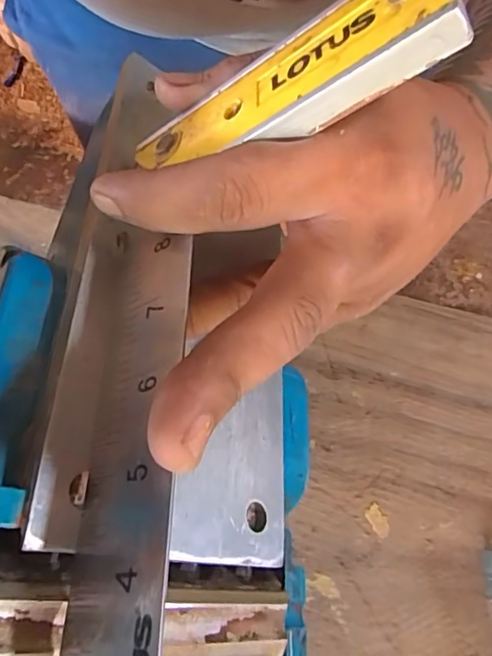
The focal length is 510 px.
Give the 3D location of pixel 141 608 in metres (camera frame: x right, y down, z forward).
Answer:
(-0.024, 0.065, 0.124)

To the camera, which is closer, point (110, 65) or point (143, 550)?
point (143, 550)

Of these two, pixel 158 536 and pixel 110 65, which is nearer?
pixel 158 536

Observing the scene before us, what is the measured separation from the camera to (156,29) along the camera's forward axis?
34.9 centimetres

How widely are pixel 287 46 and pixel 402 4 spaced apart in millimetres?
42

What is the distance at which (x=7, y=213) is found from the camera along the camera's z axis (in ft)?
1.290

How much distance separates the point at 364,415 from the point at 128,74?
0.218 meters

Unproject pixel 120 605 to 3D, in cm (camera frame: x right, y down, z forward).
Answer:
(-3.0, 6.7, 12.8)

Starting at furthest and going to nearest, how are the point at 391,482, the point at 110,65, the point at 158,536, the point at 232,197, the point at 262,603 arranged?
the point at 110,65, the point at 391,482, the point at 262,603, the point at 232,197, the point at 158,536

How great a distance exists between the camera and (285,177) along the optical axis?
0.152 m

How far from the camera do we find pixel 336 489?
286mm

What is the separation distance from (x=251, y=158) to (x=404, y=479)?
0.208 meters

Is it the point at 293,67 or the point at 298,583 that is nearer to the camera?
the point at 293,67

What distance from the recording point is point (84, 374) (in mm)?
166

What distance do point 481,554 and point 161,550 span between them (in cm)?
20.6

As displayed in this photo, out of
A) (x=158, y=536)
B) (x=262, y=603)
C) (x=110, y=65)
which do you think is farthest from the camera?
(x=110, y=65)

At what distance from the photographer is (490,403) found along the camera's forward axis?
0.965 ft

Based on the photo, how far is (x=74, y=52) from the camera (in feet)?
1.434

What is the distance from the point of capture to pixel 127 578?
0.428ft

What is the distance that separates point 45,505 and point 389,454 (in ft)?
0.658

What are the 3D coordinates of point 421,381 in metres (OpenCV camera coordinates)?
(0.105, 0.031, 0.305)

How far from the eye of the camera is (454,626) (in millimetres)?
252

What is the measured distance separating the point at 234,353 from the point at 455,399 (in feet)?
0.681
